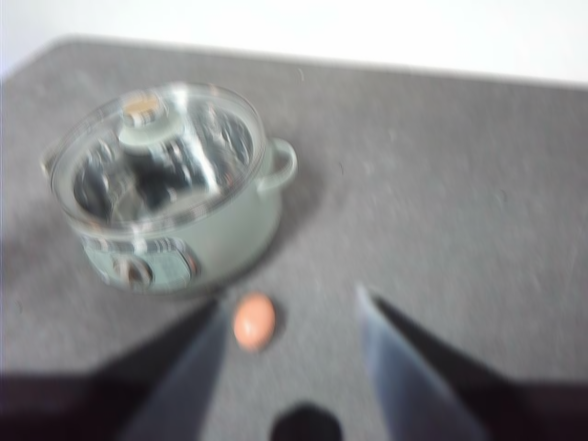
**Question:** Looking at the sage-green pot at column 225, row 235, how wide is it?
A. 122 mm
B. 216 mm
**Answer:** B

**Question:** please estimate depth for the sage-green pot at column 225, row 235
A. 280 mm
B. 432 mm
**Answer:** B

